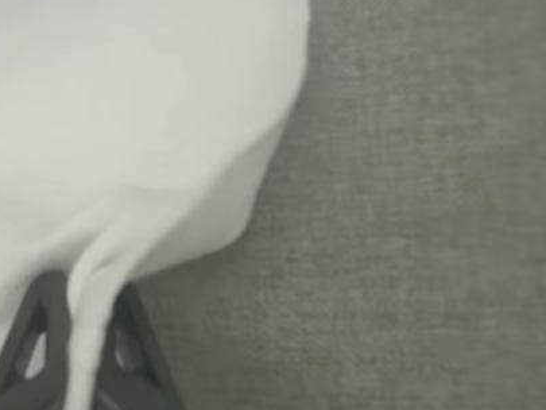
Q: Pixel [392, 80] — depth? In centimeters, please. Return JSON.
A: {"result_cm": 11.5}
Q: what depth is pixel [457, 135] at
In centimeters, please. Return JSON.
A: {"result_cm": 11.4}
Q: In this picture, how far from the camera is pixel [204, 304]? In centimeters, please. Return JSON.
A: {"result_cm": 11.5}
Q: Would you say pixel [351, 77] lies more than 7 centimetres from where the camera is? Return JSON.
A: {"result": true}
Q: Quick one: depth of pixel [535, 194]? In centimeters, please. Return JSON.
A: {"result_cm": 11.0}
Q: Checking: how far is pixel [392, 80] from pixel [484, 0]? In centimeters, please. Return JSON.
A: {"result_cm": 1.7}
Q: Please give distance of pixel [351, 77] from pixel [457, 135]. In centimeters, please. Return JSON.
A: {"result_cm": 1.8}
